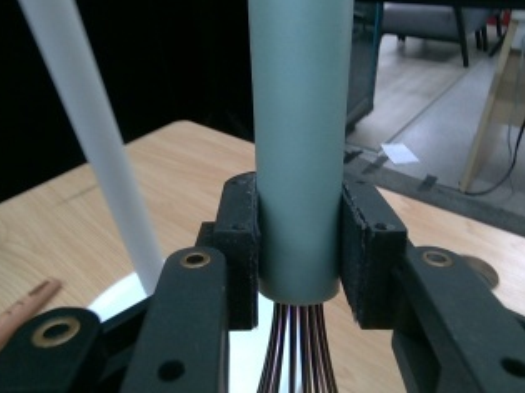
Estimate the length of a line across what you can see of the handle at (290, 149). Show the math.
Actual size ≈ 2.1 cm
Opposite edges: (255, 149), (342, 149)
Apparent size = 342 - 255 = 87 px
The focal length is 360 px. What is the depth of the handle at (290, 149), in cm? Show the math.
Depth = focal length · actual size / apparent size = 360 · 2.1 / 87 = 8.7 cm
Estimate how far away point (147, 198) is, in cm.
49.4
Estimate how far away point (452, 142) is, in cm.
185.5
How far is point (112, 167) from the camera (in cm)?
18.9
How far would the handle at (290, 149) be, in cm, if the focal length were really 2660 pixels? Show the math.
Depth = focal length · actual size / apparent size = 2660 · 2.1 / 87 = 64.2 cm
